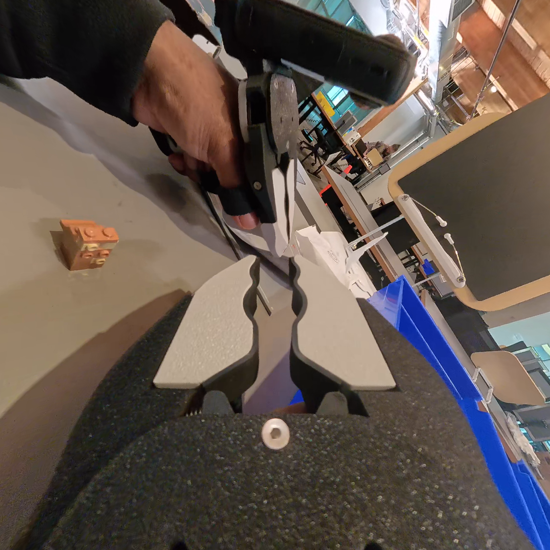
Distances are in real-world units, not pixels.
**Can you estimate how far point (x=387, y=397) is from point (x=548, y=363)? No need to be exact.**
766 cm

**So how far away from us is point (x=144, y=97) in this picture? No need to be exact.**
15 cm

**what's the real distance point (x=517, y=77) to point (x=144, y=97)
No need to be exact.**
628 cm

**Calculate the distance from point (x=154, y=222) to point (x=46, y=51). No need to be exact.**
11 cm

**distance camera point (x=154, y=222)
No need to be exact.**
19 cm

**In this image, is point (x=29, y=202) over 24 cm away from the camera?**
No

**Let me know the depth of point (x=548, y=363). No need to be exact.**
484 cm

